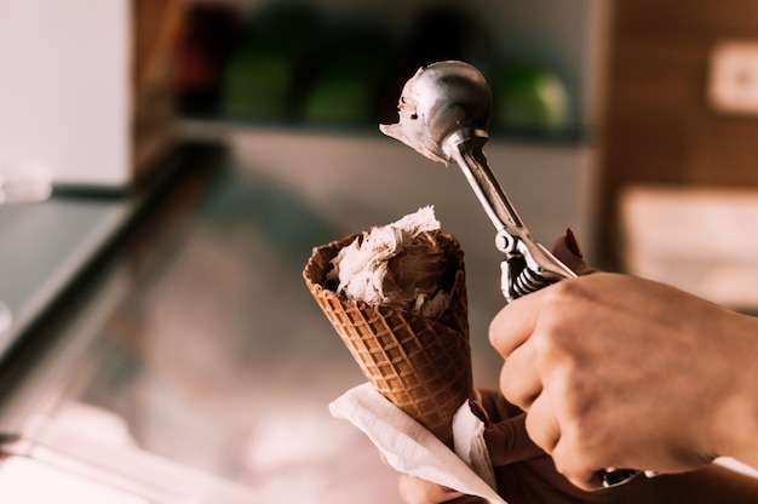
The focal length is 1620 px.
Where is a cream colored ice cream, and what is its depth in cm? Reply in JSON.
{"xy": [396, 265], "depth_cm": 73.7}
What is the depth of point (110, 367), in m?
0.950
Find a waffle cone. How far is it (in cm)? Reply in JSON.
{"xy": [405, 342], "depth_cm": 72.2}
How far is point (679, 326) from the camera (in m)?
0.651
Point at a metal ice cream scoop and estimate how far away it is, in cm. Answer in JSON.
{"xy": [459, 141], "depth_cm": 70.5}
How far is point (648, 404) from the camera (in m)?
0.648
